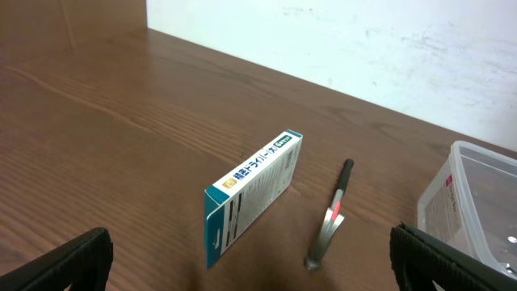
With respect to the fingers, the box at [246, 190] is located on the left.
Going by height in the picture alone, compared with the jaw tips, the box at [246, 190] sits higher.
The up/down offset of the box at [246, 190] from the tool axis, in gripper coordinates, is 6 cm down.
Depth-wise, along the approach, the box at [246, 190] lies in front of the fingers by 12 cm.
